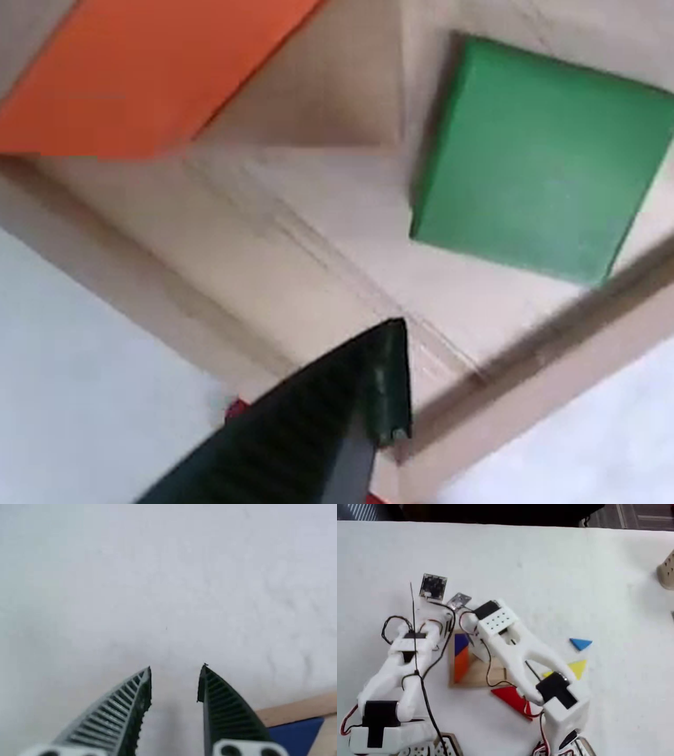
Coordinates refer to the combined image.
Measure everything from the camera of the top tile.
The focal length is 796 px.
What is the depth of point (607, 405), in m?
0.164
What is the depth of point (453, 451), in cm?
16.2
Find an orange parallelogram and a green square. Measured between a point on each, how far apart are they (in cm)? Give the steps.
Orange parallelogram: pixel (174, 36), depth: about 11.9 cm
Green square: pixel (545, 156), depth: about 12.7 cm
Gap across the image: about 5.9 cm
Depth gap = 12.7 - 11.9 = 0.8 cm
Straight-line distance = sqrt(gap across the image^2 + depth gap^2) = sqrt(5.9^2 + 0.8^2) = 6.0 cm
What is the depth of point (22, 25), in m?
0.125
